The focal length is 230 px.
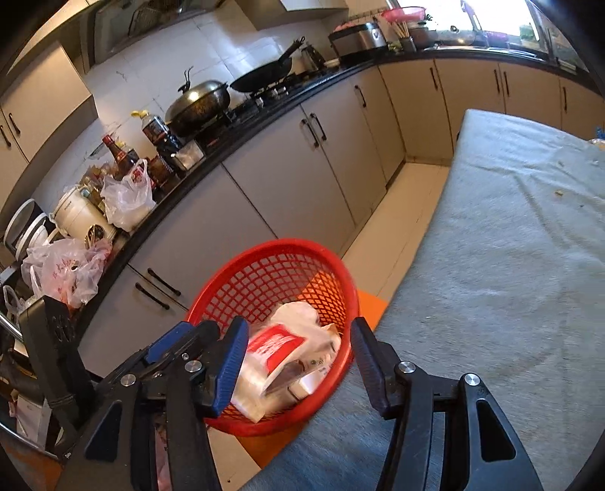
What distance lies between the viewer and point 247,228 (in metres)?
0.738

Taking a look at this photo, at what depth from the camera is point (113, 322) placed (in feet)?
1.612

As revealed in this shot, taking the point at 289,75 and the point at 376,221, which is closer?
the point at 289,75

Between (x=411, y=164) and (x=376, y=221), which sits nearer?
(x=376, y=221)

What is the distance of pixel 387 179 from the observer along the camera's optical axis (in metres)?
1.298

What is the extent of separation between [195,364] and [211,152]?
2.193ft

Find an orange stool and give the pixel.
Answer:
(368, 306)

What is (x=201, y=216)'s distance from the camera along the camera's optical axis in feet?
2.024

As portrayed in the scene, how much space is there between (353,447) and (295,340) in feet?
0.376

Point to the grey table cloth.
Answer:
(510,264)

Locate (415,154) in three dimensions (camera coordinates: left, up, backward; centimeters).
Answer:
(-80.9, 73.4, -133.5)

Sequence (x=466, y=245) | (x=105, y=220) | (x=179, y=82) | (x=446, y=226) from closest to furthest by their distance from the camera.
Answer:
(x=466, y=245), (x=446, y=226), (x=105, y=220), (x=179, y=82)

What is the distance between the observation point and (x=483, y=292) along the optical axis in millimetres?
129

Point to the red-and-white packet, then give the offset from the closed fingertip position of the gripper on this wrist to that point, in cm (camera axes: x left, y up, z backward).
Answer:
(274, 348), offset (2.3, -4.5, -7.6)

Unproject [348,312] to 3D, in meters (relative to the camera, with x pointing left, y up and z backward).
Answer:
(-0.038, -0.039, -0.169)

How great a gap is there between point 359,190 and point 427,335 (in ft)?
3.568

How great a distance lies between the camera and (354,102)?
0.908 m

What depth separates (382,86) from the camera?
3.328ft

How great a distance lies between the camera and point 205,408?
2.36 inches

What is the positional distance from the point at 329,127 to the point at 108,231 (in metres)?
0.951

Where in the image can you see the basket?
(265,280)
